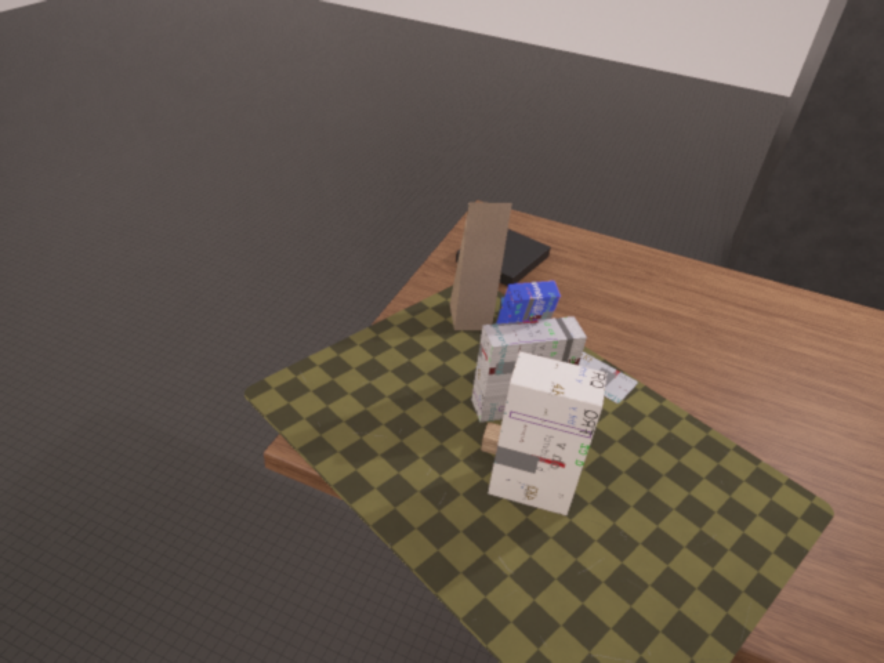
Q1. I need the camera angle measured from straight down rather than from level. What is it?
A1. 51 degrees

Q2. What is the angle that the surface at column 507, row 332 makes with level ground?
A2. 0 degrees

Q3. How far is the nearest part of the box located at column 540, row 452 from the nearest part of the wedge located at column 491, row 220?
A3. 23.1 cm

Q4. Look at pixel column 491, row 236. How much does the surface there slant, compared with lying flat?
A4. 90 degrees

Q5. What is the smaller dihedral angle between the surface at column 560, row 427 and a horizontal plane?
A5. 90 degrees

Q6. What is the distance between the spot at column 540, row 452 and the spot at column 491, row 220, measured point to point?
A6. 30.4 cm

